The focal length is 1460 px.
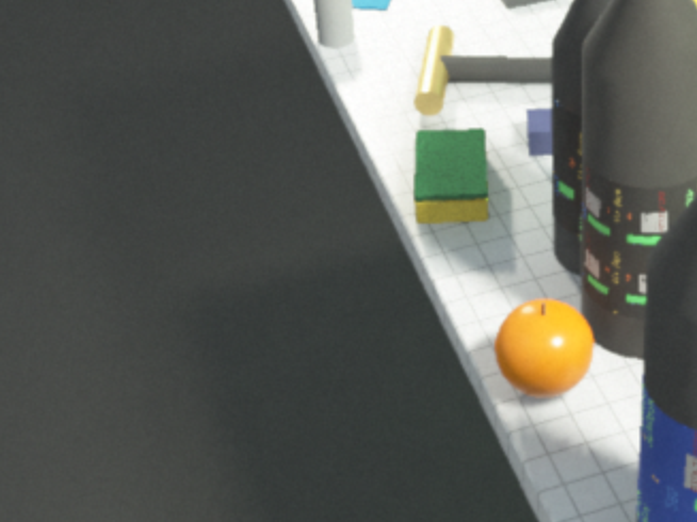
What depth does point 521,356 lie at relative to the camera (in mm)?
971

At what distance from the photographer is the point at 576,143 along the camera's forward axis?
1.017 metres

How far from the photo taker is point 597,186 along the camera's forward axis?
947 millimetres

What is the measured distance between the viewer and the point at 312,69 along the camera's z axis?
252.1cm

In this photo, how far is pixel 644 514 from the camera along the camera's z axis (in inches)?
33.51

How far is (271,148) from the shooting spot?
7.729 feet

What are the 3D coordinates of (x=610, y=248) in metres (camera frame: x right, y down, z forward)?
(0.176, -0.008, 0.970)

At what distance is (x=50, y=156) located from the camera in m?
2.394

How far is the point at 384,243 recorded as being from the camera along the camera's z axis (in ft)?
7.048

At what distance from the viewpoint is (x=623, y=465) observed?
0.955 metres
